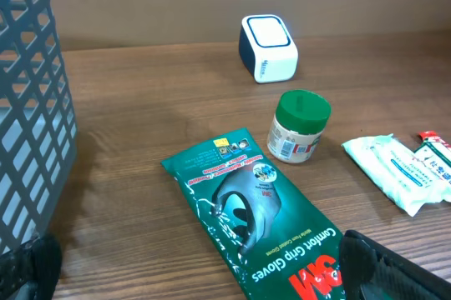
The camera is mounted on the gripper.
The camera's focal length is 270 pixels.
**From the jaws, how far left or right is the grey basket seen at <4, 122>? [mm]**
141 mm left.

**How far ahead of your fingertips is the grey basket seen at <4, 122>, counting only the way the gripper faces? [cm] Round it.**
11 cm.

